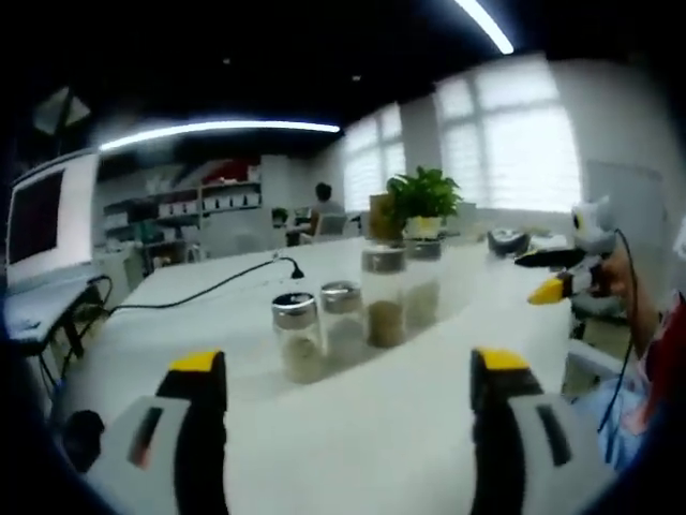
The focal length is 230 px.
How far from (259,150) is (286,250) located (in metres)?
4.688

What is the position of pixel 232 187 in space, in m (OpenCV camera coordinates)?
(-2.645, -1.524, 4.385)

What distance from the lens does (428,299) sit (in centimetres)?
30.3

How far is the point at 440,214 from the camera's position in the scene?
3.209 ft

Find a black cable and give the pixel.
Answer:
[241,274]

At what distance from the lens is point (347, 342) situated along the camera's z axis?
0.229 meters

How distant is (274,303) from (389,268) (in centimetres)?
12.7

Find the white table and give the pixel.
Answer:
(354, 451)

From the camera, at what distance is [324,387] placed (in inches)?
7.77

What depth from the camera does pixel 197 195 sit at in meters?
3.999

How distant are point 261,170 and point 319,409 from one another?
5.449m

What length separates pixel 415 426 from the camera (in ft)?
0.453

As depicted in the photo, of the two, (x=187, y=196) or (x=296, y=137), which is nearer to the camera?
(x=187, y=196)

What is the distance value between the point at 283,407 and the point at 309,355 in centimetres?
6.0

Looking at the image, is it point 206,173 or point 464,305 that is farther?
point 206,173

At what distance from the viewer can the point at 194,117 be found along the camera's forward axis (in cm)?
240.7

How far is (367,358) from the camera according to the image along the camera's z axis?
0.244m

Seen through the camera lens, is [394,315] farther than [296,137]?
No

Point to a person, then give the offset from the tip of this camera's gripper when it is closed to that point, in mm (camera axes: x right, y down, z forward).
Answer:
[322,204], offset (-356, -711, 2740)

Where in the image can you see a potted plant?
[423, 199]

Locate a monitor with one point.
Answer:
(38, 220)

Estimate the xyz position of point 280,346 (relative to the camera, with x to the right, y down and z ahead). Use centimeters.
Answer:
(-6.9, 9.0, 20.2)
